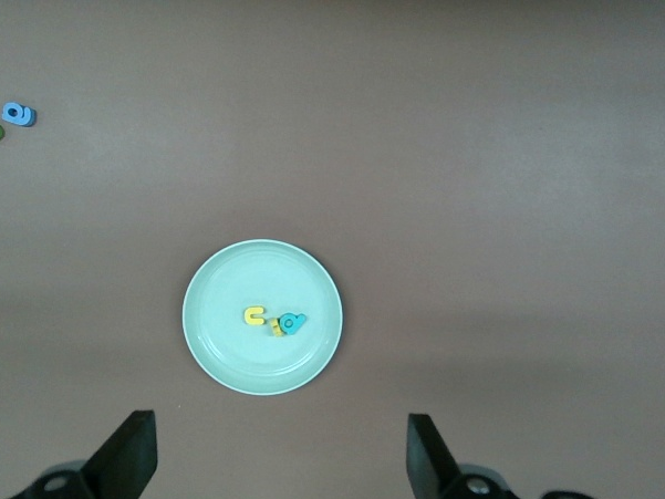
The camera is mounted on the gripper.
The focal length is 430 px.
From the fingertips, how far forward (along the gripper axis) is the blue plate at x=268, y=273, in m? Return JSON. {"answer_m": 0.383}
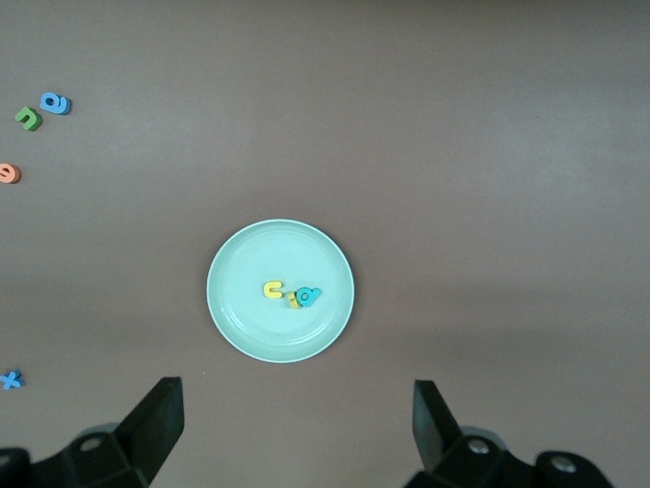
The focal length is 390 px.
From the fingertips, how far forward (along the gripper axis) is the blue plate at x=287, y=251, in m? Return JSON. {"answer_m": 0.380}
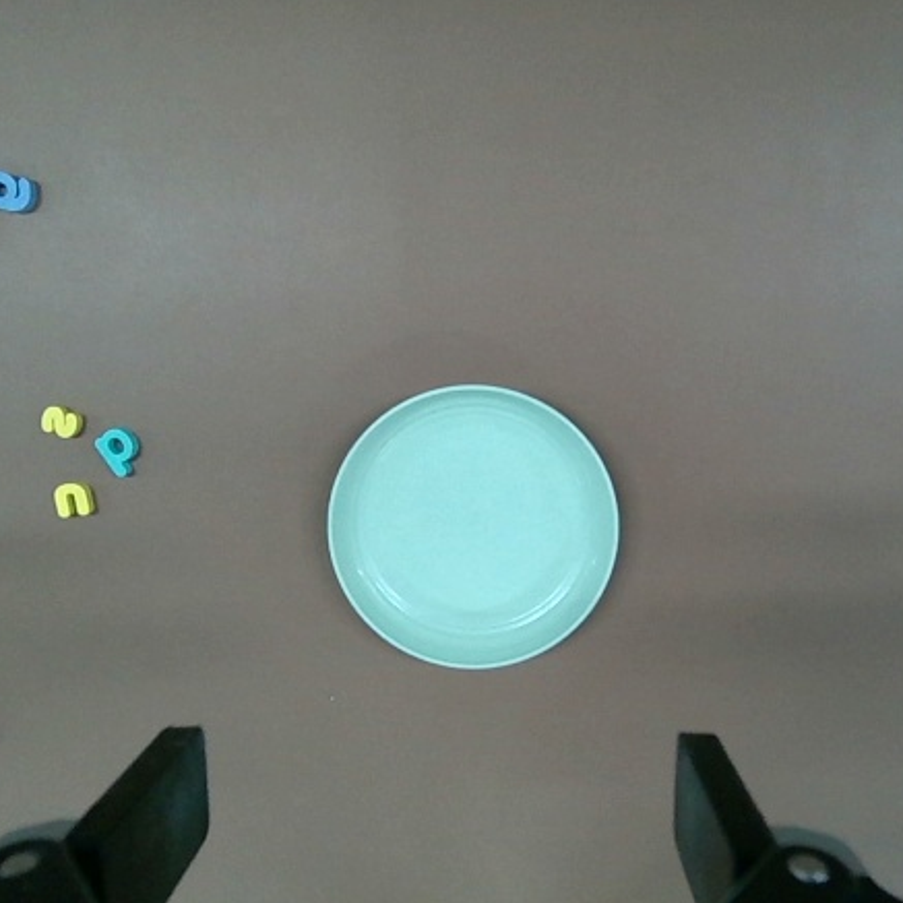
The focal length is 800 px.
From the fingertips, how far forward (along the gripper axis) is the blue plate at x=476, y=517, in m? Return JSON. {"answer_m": 0.399}
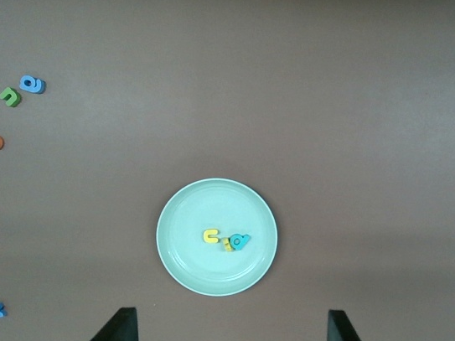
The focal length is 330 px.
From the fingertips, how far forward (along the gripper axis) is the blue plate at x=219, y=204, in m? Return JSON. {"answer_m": 0.383}
